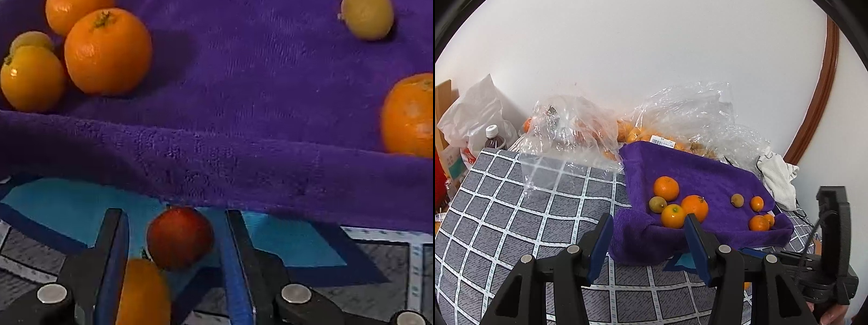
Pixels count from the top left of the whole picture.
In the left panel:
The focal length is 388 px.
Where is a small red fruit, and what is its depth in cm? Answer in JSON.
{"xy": [180, 237], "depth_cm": 12.5}
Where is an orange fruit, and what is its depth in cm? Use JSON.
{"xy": [141, 312], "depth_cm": 11.0}
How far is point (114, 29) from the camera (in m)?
0.17
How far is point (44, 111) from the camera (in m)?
0.18
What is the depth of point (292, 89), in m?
0.17
